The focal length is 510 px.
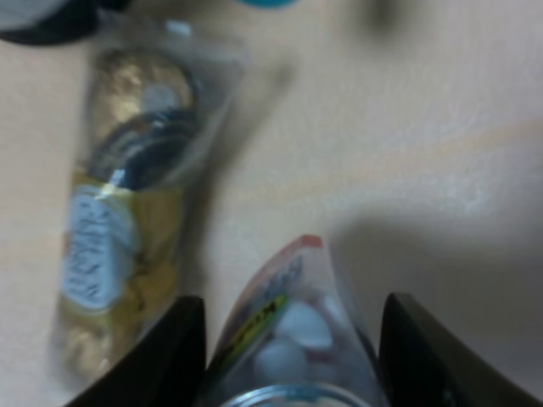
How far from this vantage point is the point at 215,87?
0.478 ft

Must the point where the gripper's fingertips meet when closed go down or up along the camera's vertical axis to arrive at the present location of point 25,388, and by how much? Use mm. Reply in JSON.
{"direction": "down", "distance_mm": 33}

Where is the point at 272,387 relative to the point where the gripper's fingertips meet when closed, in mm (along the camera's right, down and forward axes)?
(-4, -1, -40)

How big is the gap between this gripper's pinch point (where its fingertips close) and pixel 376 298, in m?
0.05

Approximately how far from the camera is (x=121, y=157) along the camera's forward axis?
0.13 metres

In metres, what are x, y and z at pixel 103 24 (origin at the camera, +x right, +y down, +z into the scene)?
(-0.050, -0.053, 0.151)

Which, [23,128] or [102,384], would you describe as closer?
[102,384]

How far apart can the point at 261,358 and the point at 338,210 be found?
2.91 inches

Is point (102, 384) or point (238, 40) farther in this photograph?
point (238, 40)

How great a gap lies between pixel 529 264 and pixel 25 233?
0.526 ft

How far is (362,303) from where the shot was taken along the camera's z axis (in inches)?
6.32

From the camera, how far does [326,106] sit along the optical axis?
0.15 meters

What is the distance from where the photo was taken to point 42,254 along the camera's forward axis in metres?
0.17

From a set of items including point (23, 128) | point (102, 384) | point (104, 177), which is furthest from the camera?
point (23, 128)

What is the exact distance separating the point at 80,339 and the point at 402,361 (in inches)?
3.65

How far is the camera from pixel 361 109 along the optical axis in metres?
0.15

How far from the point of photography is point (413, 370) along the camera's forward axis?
0.326ft

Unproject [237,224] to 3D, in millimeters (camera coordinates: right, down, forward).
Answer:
(-12, 6, 156)

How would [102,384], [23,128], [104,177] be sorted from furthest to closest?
[23,128], [104,177], [102,384]

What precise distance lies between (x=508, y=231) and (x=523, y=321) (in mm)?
29

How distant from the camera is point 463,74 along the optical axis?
150mm

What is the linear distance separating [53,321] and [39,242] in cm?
2.7

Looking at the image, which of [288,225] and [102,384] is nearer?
[102,384]

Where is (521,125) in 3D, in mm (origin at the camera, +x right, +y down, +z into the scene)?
(71, -23, 151)

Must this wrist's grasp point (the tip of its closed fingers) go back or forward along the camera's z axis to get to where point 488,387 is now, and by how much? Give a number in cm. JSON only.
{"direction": "back", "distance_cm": 4.1}

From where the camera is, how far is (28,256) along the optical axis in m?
0.17

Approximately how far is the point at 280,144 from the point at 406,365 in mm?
76
